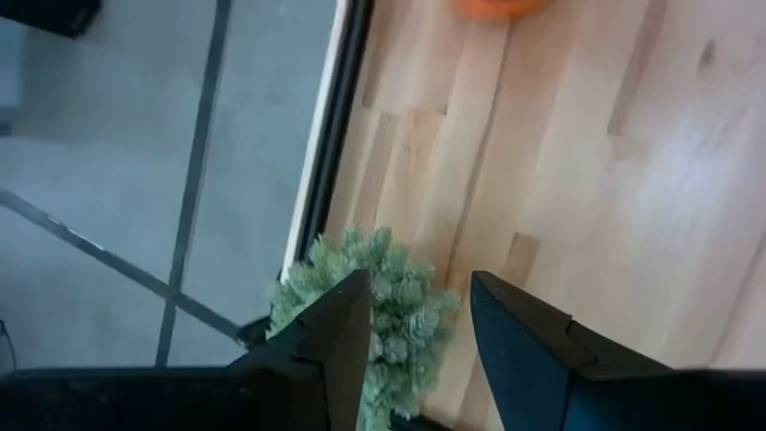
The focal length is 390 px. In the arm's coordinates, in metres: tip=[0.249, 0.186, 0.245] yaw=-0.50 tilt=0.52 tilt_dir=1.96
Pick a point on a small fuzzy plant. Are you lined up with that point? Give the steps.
Small fuzzy plant: at (395, 304)
Where the gripper would land: (517, 233)
Offset right in the picture ≈ -0.073 m
Offset up in the picture ≈ -0.047 m
Picture right, in the arm's axes = (cos(yaw), sin(yaw)) = (cos(-0.50), sin(-0.50)) = (0.878, -0.479)
Picture up, in the arm's axes = (-sin(yaw), cos(yaw)) = (0.479, 0.878)
Move = offset right * picture right + offset up * picture up = -0.073 * (0.878, -0.479) + (-0.047) * (0.479, 0.878) = (-0.087, -0.006) m
New position = tip + move = (0.249, 0.186) + (-0.087, -0.006) = (0.162, 0.180) m
Distance to move = sqrt((-0.087)^2 + (-0.006)^2) = 0.087 m
Lined up (within 0.02 m)? 0.087 >= 0.02, so no
